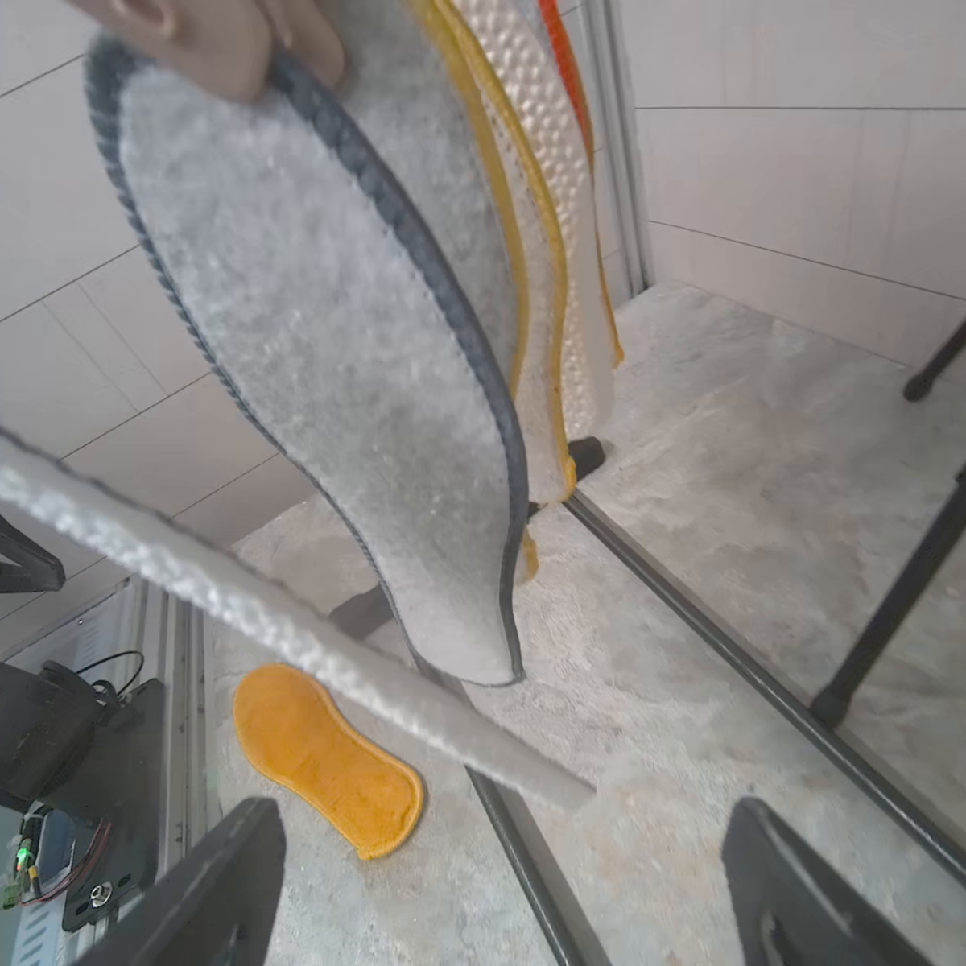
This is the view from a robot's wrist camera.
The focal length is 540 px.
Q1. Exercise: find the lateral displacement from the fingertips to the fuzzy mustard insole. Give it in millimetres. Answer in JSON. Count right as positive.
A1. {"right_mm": -167}

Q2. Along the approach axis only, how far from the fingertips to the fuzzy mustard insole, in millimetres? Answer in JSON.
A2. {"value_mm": 265}

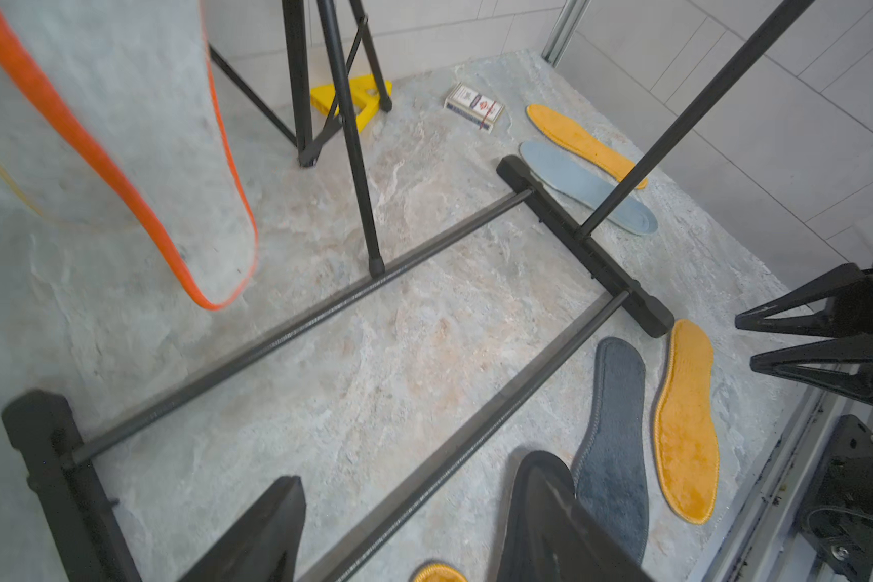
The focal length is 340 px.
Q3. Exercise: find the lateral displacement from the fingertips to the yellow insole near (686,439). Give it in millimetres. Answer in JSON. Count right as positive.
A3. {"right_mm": 306}

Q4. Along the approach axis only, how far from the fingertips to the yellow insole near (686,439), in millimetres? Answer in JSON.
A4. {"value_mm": 210}

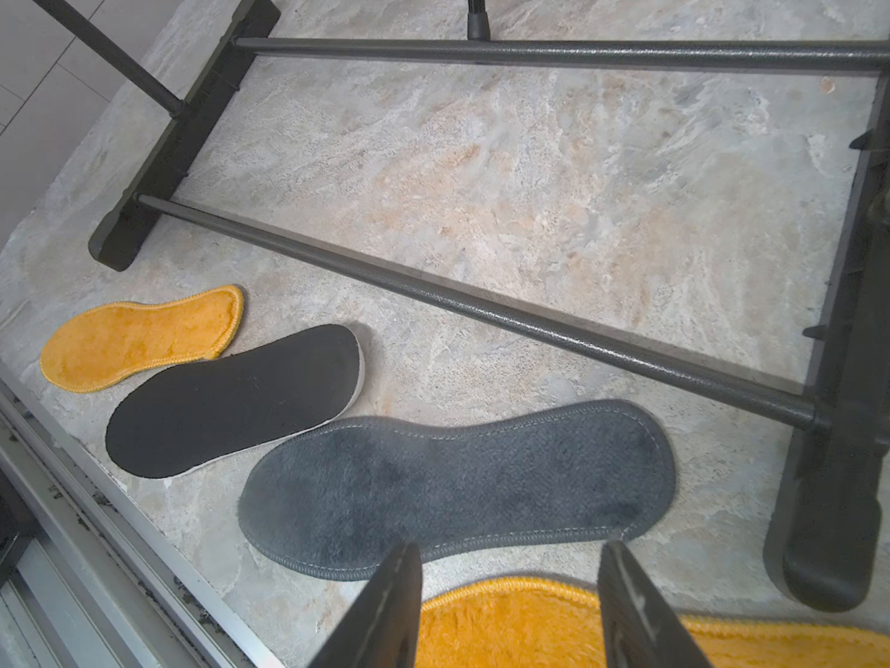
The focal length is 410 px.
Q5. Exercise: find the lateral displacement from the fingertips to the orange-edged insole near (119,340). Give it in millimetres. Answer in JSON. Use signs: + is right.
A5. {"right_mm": -343}

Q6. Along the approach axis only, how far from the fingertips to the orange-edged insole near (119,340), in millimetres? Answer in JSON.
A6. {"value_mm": 252}

